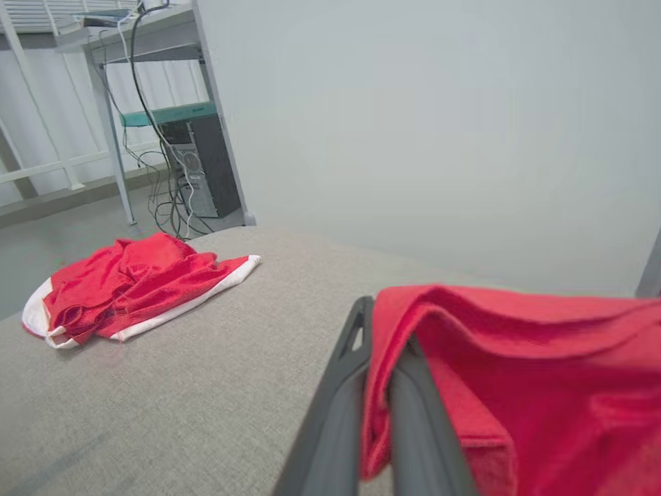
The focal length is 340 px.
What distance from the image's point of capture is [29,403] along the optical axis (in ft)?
0.901

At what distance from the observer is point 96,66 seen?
129.6 cm

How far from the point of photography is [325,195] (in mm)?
819

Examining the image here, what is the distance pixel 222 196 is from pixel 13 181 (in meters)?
1.006

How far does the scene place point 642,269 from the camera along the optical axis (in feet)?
1.493

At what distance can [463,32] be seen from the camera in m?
0.509

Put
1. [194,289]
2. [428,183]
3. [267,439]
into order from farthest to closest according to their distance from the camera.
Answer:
[428,183] → [194,289] → [267,439]

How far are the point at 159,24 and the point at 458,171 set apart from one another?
0.873m

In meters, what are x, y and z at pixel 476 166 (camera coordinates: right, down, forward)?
(0.249, -0.140, 0.566)

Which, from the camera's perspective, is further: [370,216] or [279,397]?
[370,216]

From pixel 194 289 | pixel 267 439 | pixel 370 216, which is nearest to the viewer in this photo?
pixel 267 439

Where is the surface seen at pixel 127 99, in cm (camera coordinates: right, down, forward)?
(-104.8, -76.5, 193.7)

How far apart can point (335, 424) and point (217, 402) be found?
0.209 m

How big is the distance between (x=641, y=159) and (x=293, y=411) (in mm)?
538

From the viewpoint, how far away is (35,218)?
1830mm

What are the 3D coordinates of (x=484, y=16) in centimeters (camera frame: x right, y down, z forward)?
(22.0, -33.3, 48.3)

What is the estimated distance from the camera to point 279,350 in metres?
0.279

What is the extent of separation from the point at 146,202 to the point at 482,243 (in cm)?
174.1

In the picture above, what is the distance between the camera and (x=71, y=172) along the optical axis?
6.080ft

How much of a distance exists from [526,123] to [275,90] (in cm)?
52.6

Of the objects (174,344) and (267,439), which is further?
(174,344)

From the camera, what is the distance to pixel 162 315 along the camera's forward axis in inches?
13.38
